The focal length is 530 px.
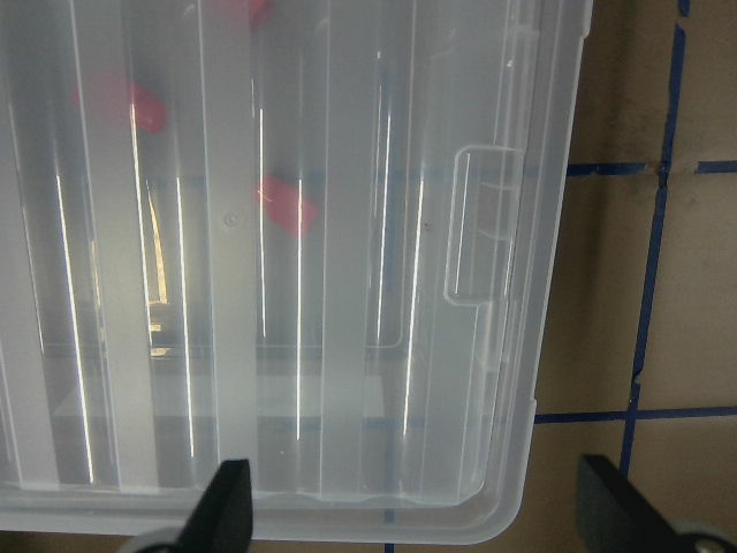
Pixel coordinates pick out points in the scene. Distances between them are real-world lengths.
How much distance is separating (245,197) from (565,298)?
32.9 centimetres

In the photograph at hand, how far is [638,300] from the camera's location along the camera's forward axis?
1.616 ft

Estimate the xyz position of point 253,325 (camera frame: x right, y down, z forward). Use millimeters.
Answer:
(-68, 29, 298)

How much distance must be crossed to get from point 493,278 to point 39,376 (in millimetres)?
259

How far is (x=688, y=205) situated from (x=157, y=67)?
17.25 inches

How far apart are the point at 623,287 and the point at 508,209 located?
267 millimetres

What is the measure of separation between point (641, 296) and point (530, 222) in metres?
0.273

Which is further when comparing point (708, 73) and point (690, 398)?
point (690, 398)

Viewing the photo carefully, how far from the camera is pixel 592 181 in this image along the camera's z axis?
462mm

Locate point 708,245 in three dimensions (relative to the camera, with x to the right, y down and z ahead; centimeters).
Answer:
(30.2, -2.4, 48.0)

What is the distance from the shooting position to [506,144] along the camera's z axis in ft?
0.884

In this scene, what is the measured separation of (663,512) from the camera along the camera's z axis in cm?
56.2

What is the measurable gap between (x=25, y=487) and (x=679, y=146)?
0.544 m

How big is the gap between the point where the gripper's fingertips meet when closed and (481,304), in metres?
0.147

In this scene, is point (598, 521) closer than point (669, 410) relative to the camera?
Yes

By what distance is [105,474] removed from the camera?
1.042ft

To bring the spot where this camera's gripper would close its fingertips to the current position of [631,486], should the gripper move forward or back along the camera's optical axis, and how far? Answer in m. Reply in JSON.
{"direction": "back", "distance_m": 0.034}

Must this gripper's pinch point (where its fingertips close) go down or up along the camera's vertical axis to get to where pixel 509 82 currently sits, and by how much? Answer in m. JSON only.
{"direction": "up", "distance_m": 0.153}

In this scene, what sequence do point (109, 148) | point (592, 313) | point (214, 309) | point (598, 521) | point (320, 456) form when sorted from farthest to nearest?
point (592, 313)
point (320, 456)
point (214, 309)
point (109, 148)
point (598, 521)

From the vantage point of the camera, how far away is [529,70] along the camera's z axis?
0.259m

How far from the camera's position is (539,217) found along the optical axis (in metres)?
0.278

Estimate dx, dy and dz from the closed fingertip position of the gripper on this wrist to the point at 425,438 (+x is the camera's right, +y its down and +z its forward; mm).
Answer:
(19, 38, 155)

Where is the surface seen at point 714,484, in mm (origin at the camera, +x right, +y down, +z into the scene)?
(355, 222, 554)

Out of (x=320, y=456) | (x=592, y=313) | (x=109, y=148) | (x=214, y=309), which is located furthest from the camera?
(x=592, y=313)

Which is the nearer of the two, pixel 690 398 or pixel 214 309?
pixel 214 309

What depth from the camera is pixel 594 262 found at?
0.481 meters

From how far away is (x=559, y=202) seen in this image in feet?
0.912
